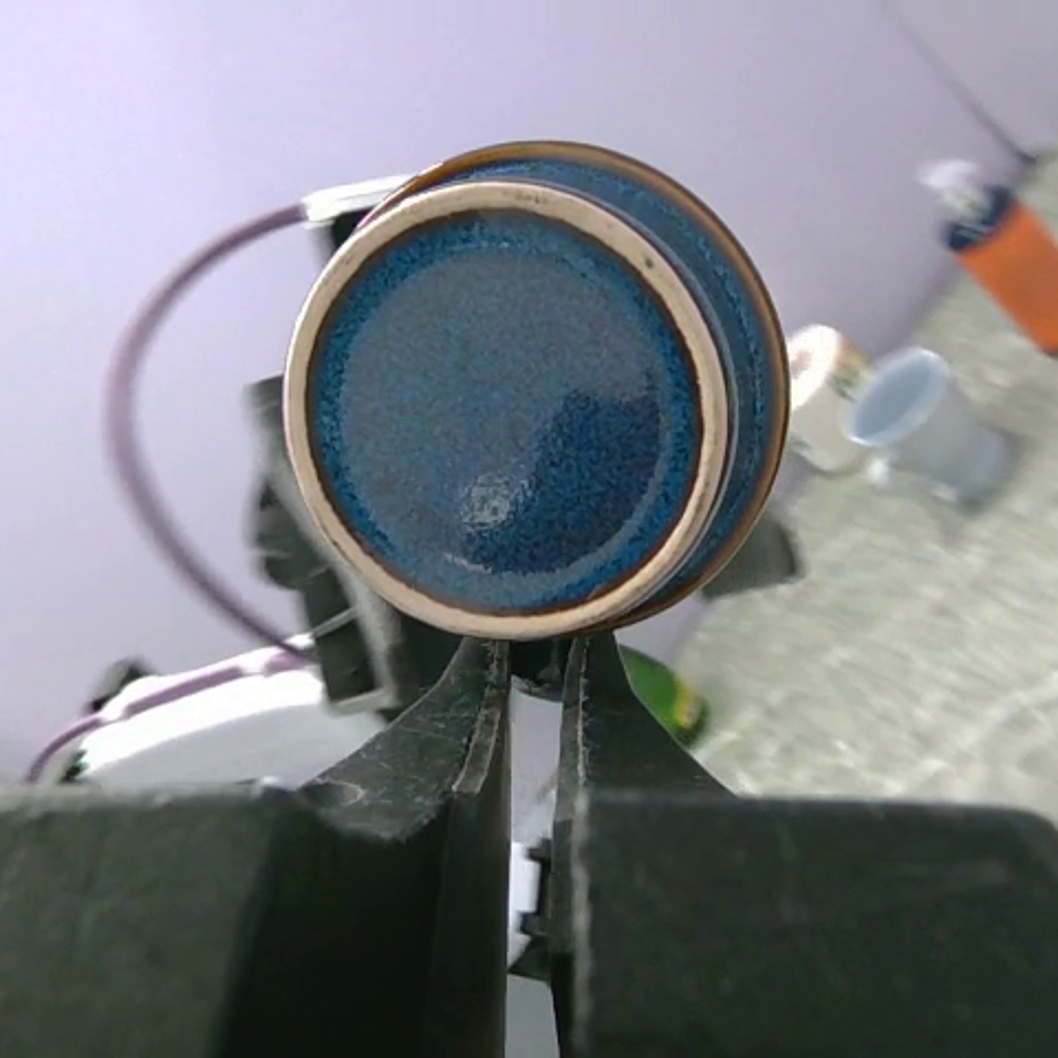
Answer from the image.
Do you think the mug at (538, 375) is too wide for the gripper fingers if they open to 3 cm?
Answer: Yep.
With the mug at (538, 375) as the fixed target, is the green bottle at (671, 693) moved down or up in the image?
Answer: up
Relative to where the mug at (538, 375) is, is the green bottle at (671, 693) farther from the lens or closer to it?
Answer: farther
